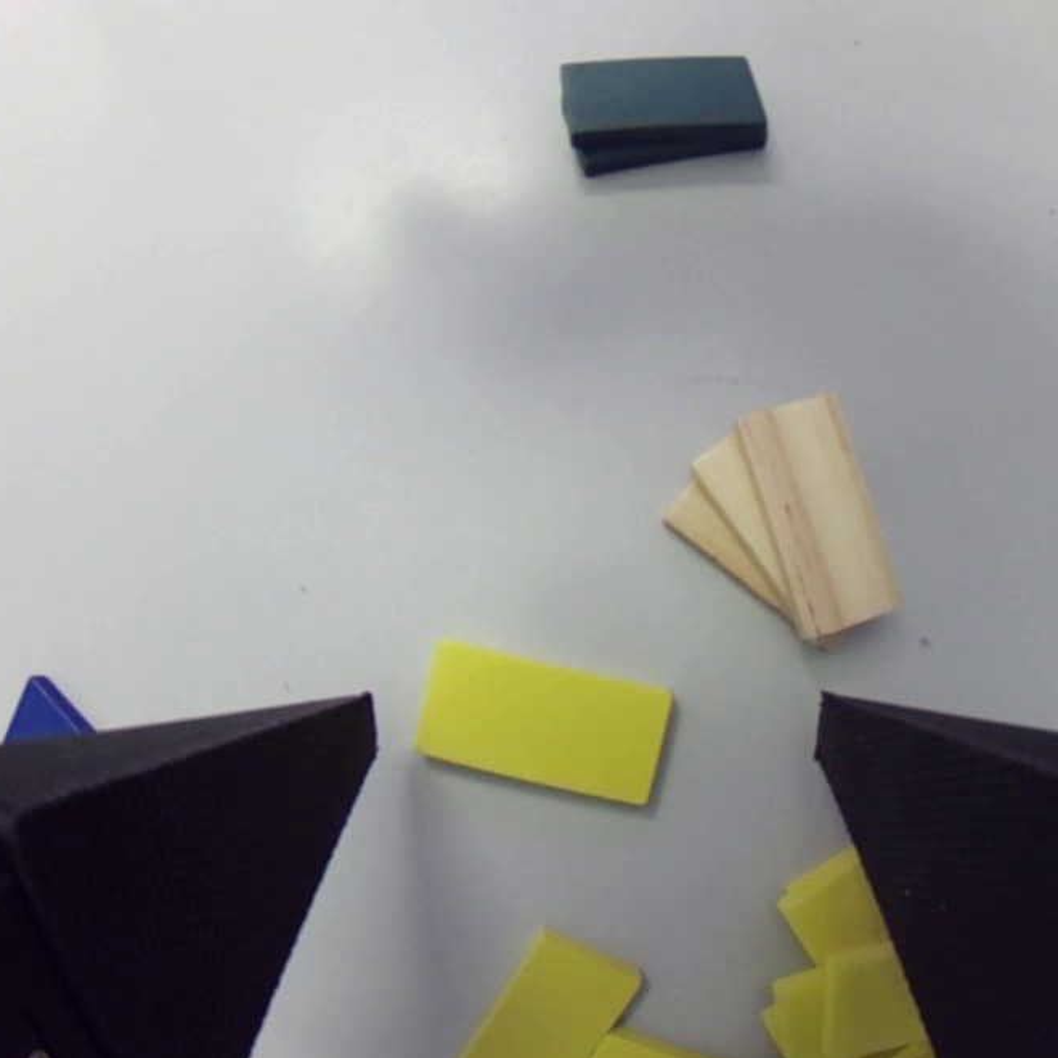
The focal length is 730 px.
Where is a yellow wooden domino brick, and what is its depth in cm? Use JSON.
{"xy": [527, 720], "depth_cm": 12.3}
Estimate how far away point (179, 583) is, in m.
0.130
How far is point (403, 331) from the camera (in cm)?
13.7
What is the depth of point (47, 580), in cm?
12.9
